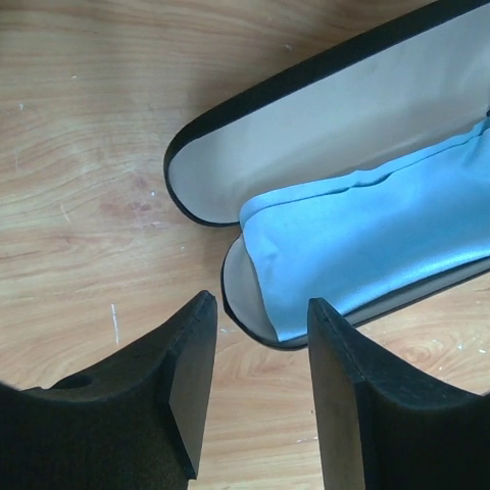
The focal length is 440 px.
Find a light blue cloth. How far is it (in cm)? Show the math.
Position in the image: (354, 234)
Edge pixels: (386, 164), (428, 275)
Apparent span = sqrt((428 - 386)^2 + (275 - 164)^2) = 119 px
True span ≈ 5.1 cm
Depth = focal length * true span / apparent span = 440 * 5.1 / 119 = 18.9 cm
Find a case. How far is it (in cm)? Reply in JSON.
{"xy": [393, 91], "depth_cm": 17.7}
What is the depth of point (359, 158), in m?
0.193
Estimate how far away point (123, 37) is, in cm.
17.5
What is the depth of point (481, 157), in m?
0.188
